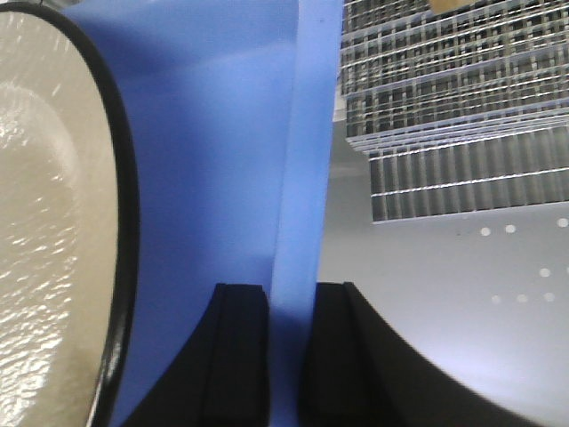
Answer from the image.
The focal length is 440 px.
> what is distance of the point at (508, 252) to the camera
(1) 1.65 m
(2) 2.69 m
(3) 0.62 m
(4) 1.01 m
(4)
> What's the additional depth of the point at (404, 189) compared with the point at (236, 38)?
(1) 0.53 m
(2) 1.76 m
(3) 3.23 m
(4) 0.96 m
(4)
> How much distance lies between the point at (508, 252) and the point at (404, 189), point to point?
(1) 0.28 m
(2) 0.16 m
(1)
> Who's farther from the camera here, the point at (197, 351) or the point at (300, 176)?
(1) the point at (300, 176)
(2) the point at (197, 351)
(1)
